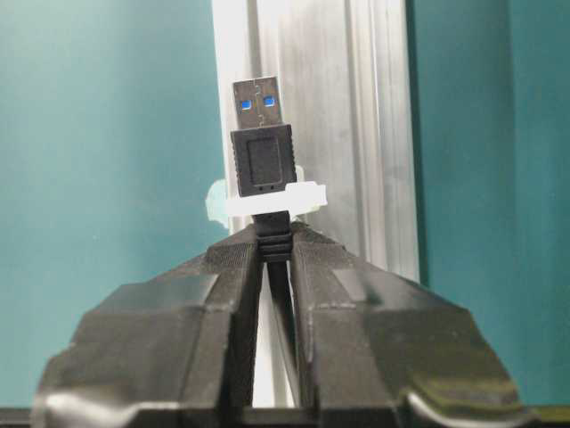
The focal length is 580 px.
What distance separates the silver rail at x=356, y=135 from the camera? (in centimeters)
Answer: 20.1
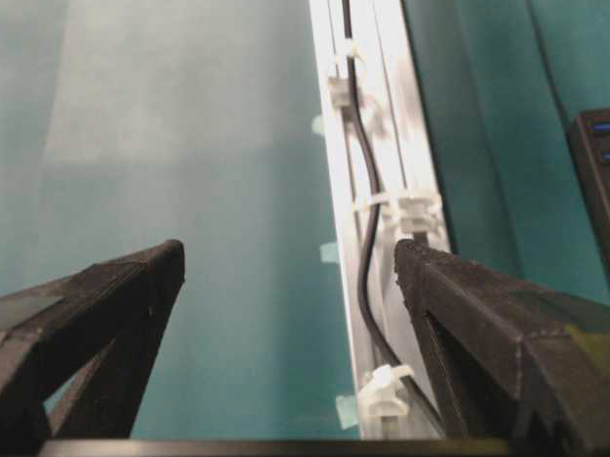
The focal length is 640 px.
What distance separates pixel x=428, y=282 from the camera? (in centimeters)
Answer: 12.7
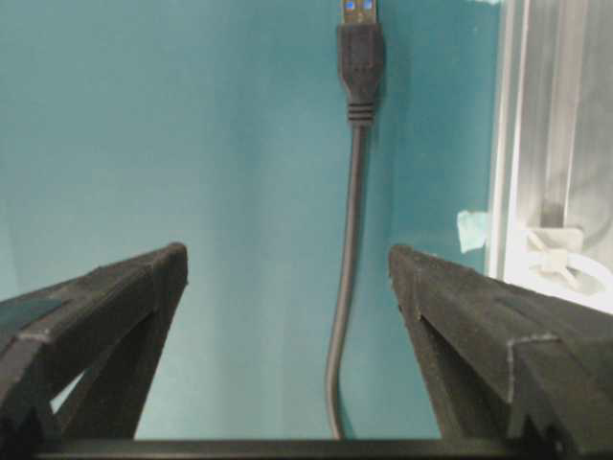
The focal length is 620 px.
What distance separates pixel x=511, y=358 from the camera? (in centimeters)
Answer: 8.1
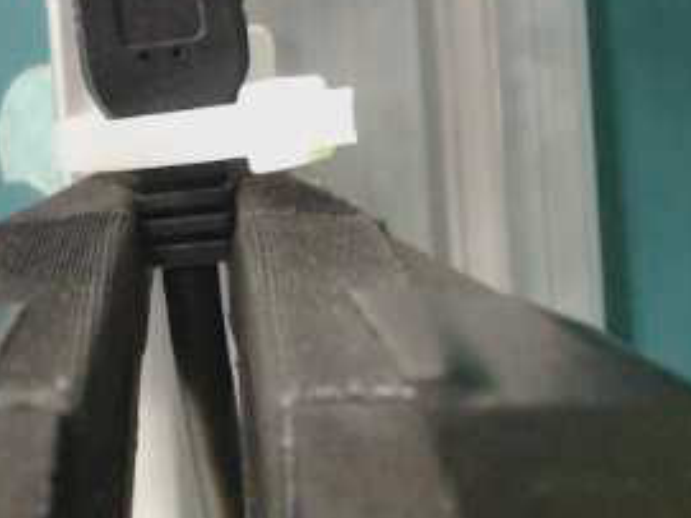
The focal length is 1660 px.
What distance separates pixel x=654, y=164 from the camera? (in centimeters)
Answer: 21.2
